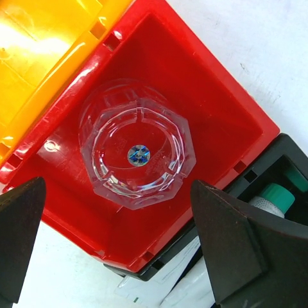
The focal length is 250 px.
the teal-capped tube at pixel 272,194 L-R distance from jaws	14.5cm to the right
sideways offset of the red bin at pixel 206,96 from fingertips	6.6cm to the right
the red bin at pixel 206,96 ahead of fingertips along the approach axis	7.1cm
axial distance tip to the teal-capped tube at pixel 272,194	4.0cm
